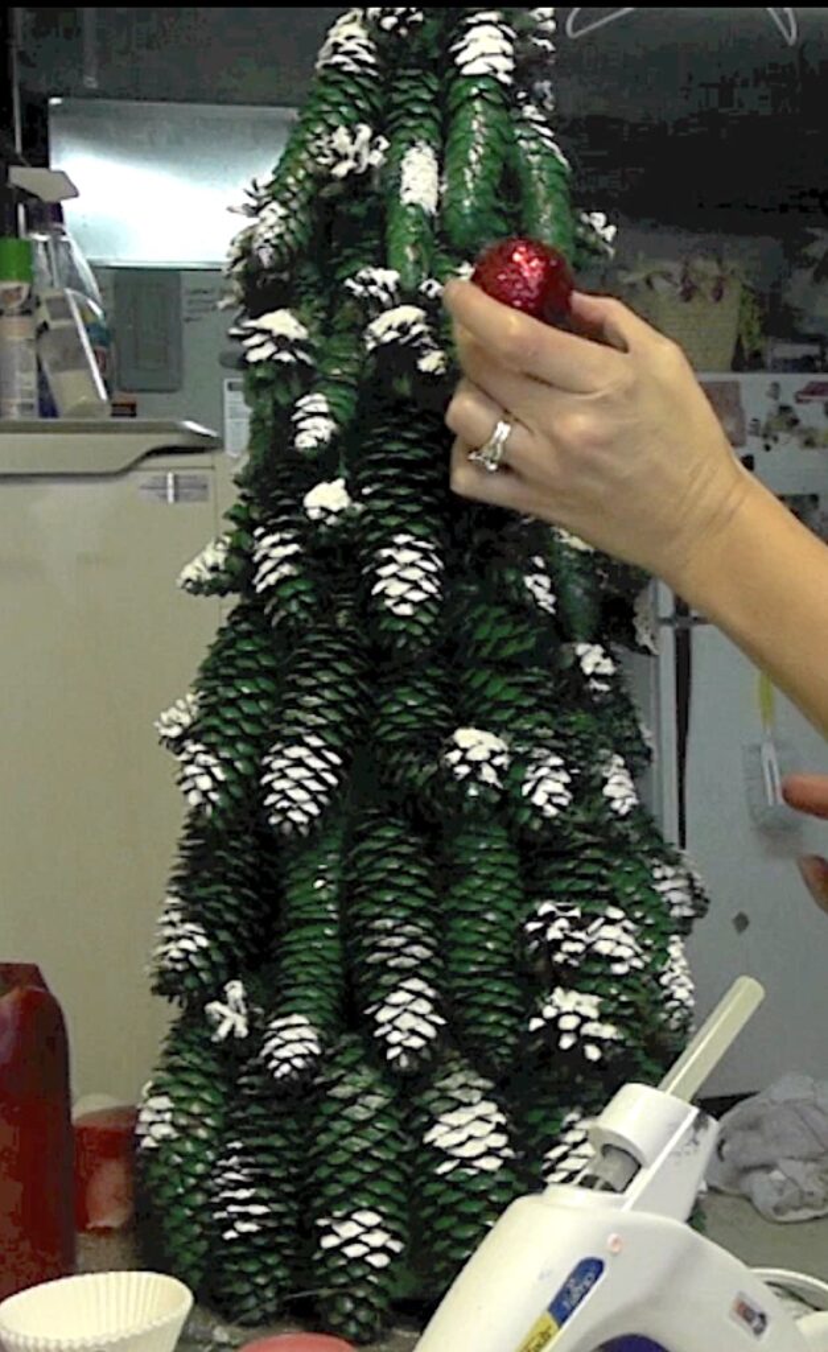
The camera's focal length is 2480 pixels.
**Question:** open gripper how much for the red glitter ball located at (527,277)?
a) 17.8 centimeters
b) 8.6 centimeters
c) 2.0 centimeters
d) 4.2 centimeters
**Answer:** d) 4.2 centimeters

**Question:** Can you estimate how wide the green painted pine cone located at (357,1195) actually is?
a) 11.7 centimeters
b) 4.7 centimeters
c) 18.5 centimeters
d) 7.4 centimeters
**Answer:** b) 4.7 centimeters

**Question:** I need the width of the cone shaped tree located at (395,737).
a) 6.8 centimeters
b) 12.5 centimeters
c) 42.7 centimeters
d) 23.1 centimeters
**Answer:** d) 23.1 centimeters

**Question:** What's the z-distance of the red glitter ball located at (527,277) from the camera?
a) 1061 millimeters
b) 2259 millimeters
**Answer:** a) 1061 millimeters

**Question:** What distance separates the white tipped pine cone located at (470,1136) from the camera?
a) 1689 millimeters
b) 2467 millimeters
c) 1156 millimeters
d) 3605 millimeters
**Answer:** c) 1156 millimeters

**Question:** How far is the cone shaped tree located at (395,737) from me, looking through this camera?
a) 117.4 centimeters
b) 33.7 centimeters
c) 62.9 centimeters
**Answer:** a) 117.4 centimeters

